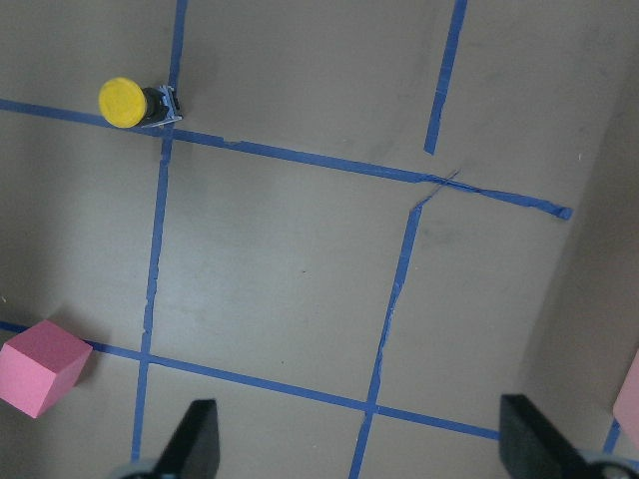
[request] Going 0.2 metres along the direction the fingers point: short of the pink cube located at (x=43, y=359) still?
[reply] yes
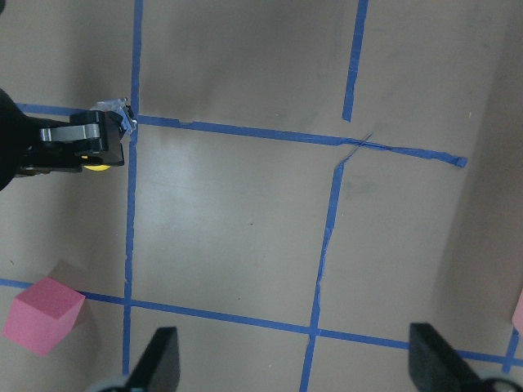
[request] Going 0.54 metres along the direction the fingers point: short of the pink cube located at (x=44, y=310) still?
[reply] no
